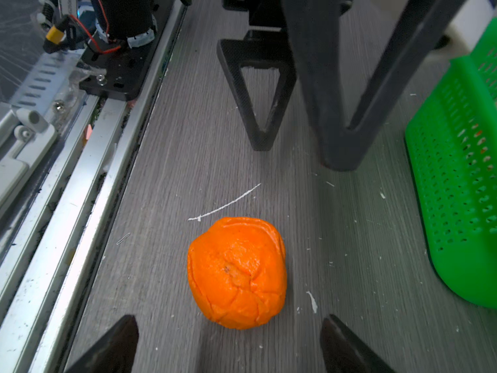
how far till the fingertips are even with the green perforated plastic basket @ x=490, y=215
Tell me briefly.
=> About 6.9cm along the axis.
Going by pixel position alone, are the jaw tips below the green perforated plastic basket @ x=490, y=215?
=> Yes.
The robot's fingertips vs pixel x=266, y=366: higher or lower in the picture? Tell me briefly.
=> In the picture, the robot's fingertips appear higher than pixel x=266, y=366.
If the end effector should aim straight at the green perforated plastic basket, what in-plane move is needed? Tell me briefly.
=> 17.6cm to the right and 1.1cm up in the gripper frame.
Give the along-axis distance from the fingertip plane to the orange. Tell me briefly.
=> 4.1cm from the fingertips.
